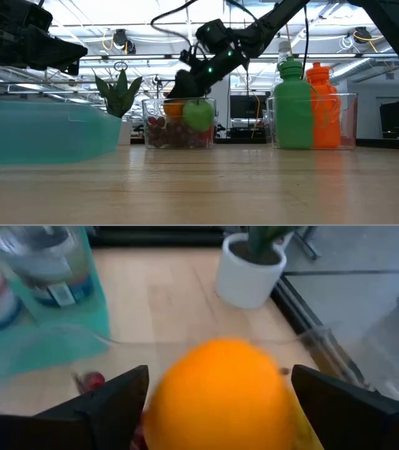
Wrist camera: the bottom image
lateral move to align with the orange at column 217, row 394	3 millimeters to the left
